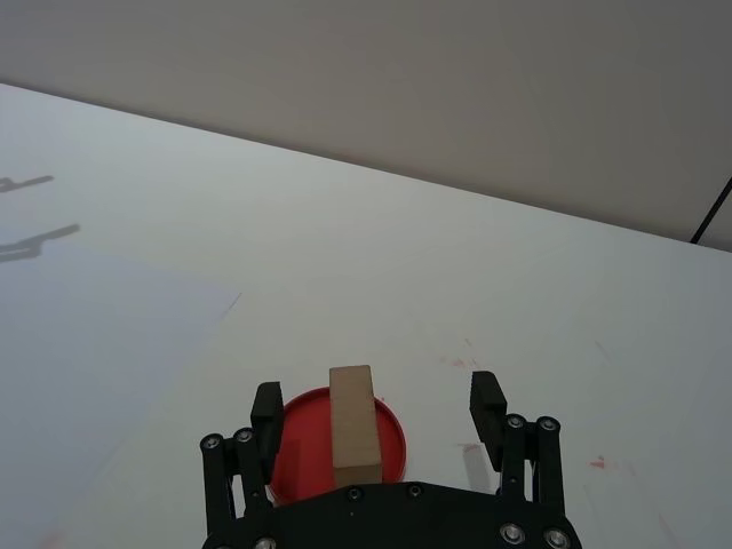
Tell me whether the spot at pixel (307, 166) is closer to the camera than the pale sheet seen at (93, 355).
no
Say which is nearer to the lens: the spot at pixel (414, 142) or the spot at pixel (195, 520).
The spot at pixel (195, 520) is closer to the camera.
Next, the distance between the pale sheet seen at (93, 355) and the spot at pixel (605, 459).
Somewhere around 10.7 in.
